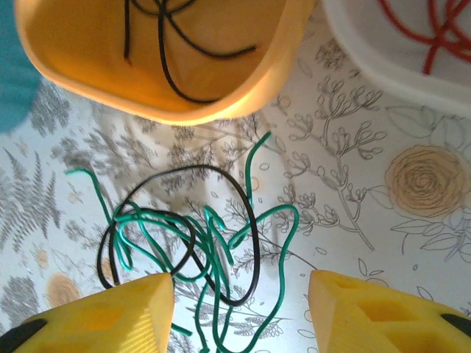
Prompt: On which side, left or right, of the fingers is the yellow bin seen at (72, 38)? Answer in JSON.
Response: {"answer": "left"}

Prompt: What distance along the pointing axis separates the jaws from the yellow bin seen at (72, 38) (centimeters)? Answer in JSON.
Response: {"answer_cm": 14.2}

